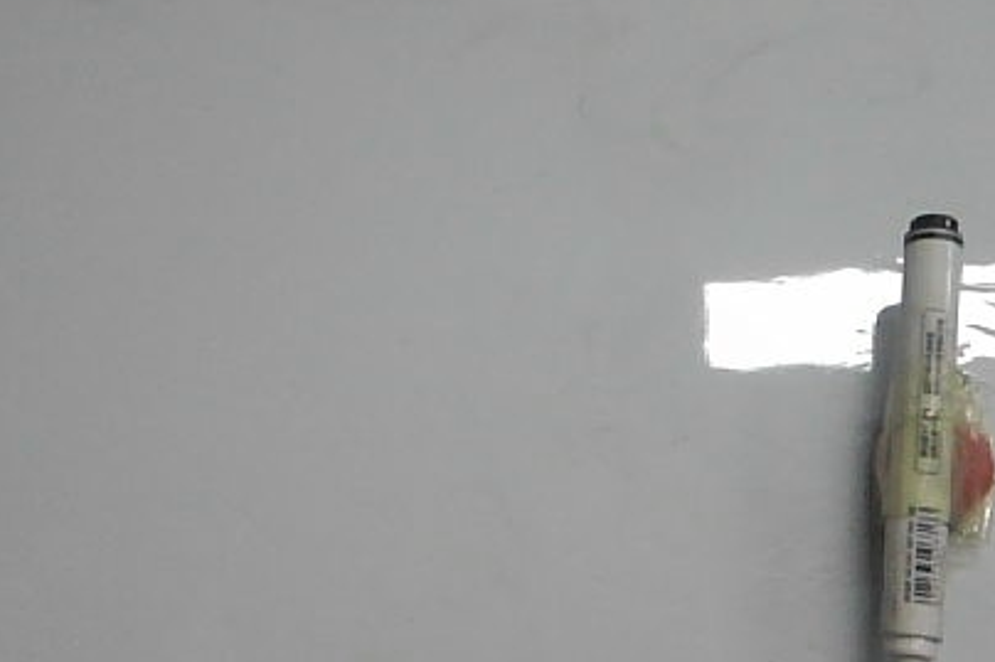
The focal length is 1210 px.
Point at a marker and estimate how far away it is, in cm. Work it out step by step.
Location: (919, 404)
Edges: (881, 481), (950, 484)
Size in pixels = sqrt((950 - 881)**2 + (484 - 481)**2) = 69 px
Physical size ~ 1.8 cm
Depth = focal length * physical size / size in pixels = 1210 * 1.8 / 69 = 31.6 cm
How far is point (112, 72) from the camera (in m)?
0.390
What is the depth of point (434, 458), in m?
0.343
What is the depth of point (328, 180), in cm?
37.6
